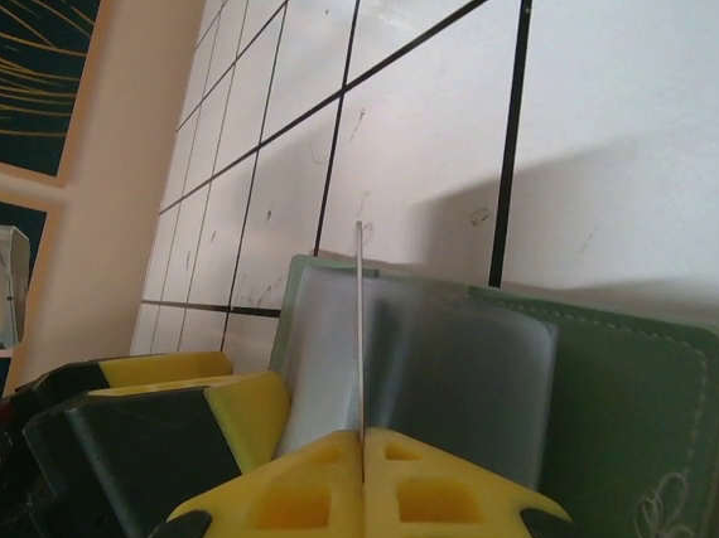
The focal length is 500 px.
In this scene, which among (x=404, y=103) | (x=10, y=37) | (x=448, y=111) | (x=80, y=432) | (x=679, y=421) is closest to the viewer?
(x=679, y=421)

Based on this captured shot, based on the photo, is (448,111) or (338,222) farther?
(338,222)

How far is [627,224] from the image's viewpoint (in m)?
0.098

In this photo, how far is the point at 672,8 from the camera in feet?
0.326

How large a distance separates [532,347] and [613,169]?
0.132 ft

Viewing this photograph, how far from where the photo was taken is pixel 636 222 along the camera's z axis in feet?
0.316

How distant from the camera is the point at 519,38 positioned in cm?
13.4

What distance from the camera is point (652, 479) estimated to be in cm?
8.2

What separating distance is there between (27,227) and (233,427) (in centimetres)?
53.9

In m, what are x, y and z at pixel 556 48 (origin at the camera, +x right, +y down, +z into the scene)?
(0.048, -0.054, 0.122)

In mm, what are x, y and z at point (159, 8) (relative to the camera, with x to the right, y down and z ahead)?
(-257, -336, 636)

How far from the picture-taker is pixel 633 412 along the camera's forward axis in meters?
0.086

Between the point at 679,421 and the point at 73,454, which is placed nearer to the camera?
the point at 679,421

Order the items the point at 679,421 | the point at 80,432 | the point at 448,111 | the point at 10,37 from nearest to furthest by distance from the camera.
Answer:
the point at 679,421
the point at 80,432
the point at 448,111
the point at 10,37

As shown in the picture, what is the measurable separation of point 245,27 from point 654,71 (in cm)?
37.0

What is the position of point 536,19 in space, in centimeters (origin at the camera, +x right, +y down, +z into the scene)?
(4.6, -6.5, 13.0)

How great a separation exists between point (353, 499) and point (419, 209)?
0.104m

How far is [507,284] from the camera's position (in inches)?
4.72

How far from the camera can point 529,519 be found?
6.0 centimetres

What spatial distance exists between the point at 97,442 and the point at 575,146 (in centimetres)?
14.0

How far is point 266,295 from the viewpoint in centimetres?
24.4

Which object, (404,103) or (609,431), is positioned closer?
(609,431)
